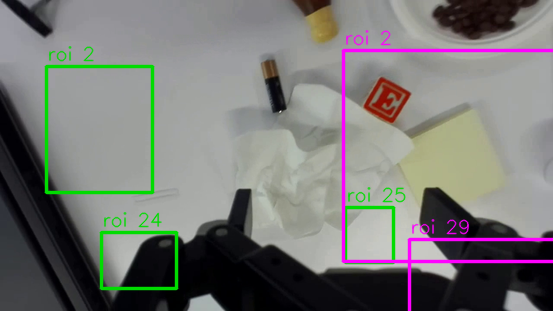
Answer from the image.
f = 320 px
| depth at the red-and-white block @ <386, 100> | 267 millimeters |
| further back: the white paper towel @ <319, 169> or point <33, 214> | Point <33, 214> |
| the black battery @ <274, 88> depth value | 301 millimeters |
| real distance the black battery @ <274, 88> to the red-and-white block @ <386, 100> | 102 millimeters |
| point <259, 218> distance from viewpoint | 335 millimeters |
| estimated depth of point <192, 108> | 328 millimeters |
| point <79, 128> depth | 356 millimeters |
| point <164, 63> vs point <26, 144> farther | Point <26, 144> |
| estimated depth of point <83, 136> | 357 millimeters |
